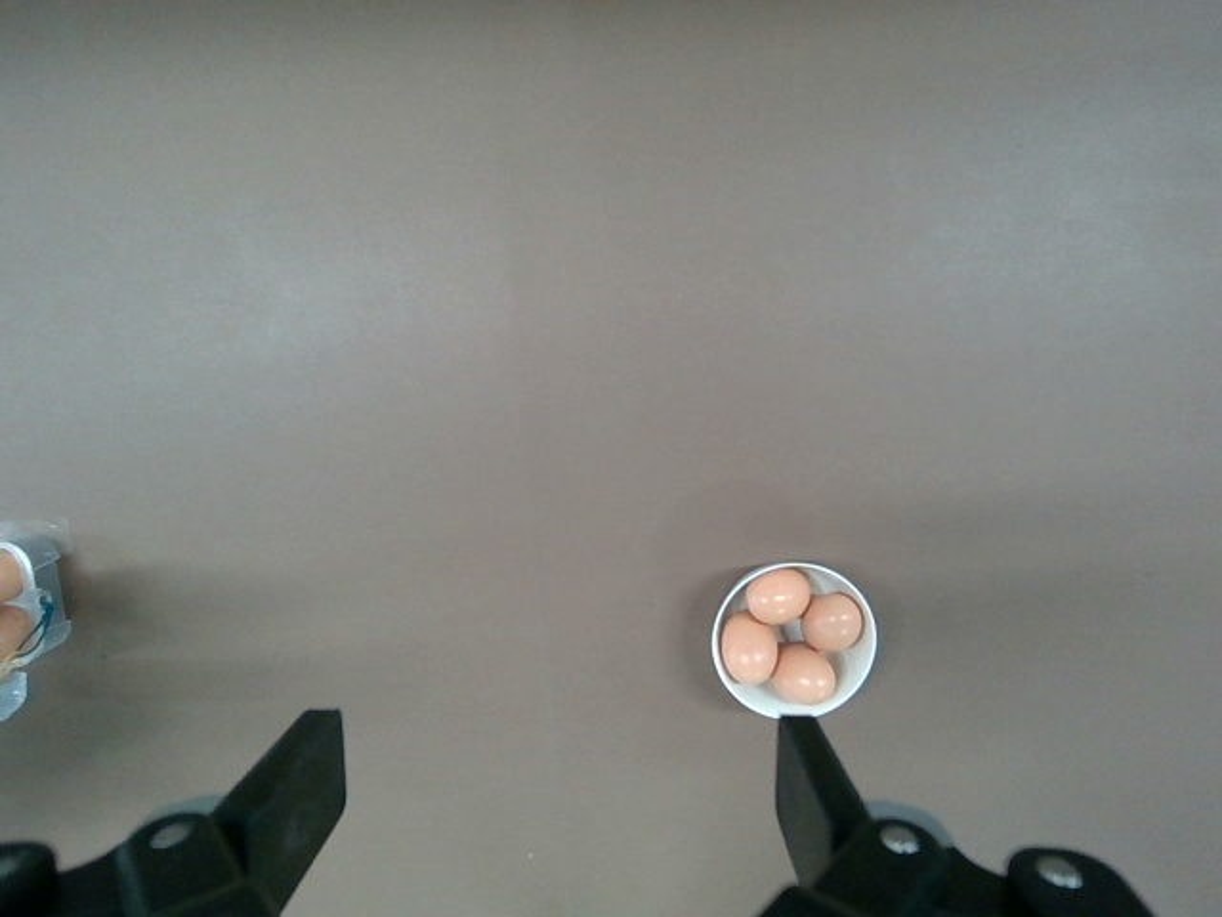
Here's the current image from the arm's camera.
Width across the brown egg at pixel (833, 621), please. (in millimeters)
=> 42 mm
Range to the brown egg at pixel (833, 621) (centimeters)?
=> 53.3 cm
